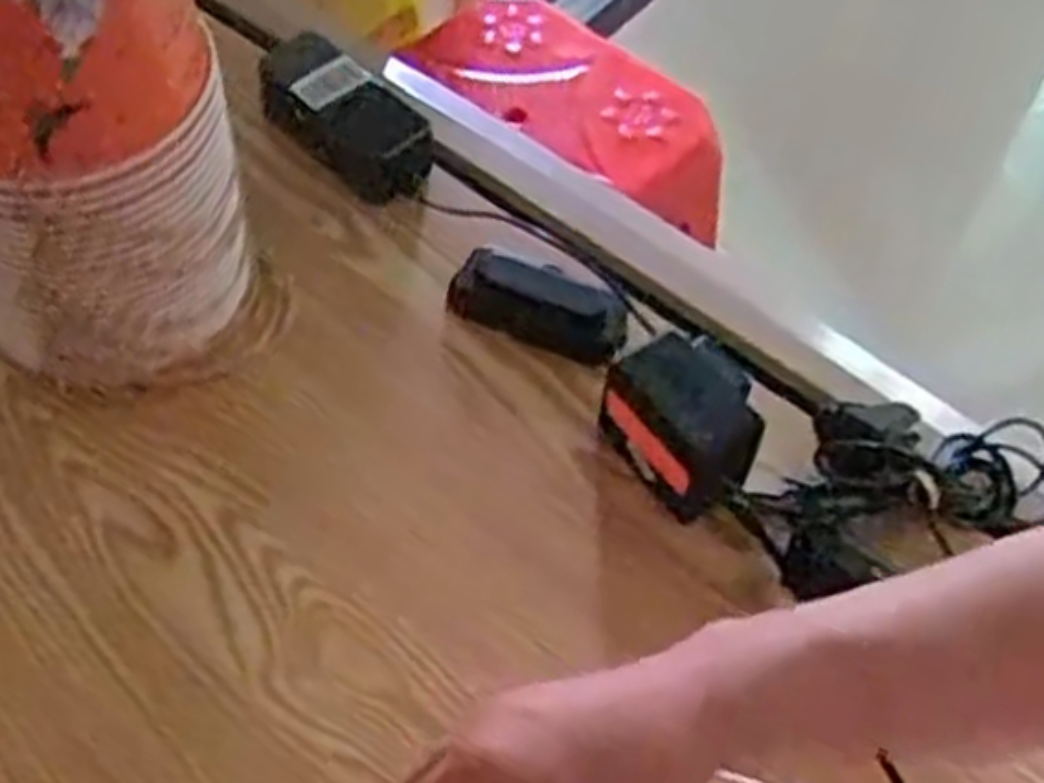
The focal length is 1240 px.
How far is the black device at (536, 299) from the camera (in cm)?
75.9
